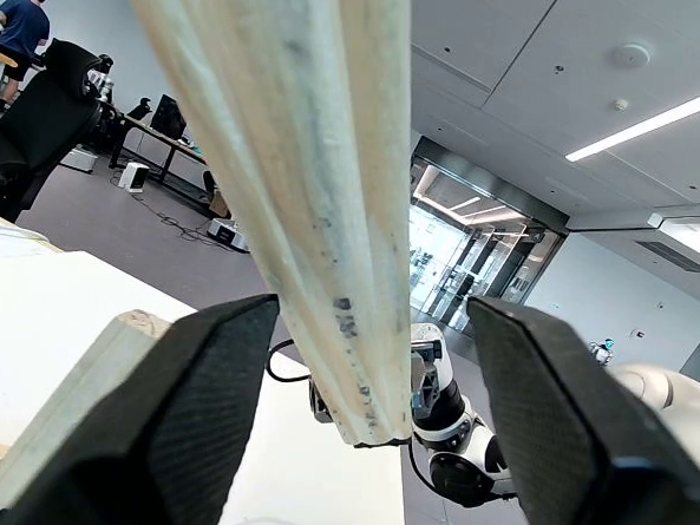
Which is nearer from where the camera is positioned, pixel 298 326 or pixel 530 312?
pixel 530 312

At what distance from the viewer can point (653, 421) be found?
1.85 inches

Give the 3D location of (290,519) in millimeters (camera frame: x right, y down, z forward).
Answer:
(-63, 277, 377)

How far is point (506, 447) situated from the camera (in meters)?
0.075

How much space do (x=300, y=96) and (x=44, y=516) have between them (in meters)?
0.070

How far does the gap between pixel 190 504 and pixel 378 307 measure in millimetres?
64

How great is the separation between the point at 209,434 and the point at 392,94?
0.236ft

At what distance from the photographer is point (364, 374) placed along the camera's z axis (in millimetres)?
128

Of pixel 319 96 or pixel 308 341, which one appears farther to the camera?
pixel 308 341

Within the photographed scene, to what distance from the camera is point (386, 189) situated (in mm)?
83

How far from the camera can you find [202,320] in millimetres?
73

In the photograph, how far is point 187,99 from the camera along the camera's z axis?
74mm

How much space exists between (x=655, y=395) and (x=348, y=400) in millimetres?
294

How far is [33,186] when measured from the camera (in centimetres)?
126.3

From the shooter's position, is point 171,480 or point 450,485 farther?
point 450,485

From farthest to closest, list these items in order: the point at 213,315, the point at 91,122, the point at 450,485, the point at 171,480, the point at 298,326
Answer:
the point at 91,122
the point at 450,485
the point at 298,326
the point at 213,315
the point at 171,480

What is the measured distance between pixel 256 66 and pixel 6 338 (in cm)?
53.6

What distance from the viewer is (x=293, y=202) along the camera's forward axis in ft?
0.271

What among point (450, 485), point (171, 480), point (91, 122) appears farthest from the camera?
point (91, 122)

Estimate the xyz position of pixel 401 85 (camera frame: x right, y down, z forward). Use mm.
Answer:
(10, -33, 68)

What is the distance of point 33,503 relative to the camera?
0.043 meters

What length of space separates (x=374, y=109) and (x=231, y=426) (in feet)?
0.232

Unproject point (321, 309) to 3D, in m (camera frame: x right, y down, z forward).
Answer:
(-0.008, 0.014, 0.104)
